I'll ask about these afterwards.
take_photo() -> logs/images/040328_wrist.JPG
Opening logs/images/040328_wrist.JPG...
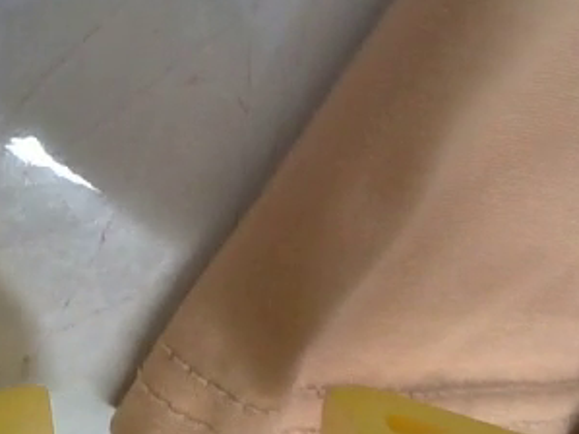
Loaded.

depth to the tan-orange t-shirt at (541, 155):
10.4cm
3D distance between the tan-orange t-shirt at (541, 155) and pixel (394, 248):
2.3cm
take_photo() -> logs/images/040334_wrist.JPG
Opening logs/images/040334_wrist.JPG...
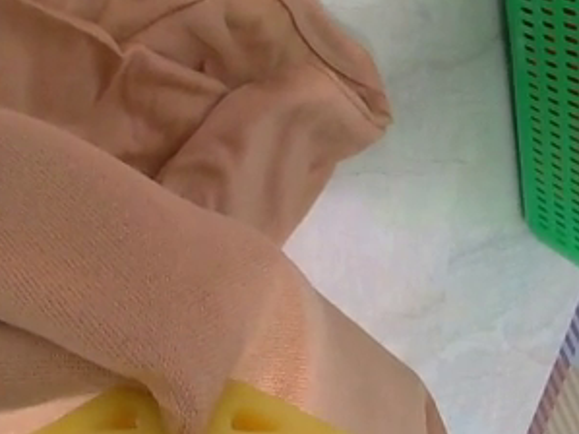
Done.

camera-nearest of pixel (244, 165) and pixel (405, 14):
pixel (244, 165)
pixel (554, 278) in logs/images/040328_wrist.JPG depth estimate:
12.1cm
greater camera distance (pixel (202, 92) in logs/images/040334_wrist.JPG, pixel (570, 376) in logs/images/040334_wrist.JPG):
pixel (570, 376) in logs/images/040334_wrist.JPG
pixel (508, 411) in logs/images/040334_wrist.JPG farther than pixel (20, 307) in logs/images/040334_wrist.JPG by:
50.0cm
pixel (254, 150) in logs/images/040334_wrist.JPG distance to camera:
27.1cm
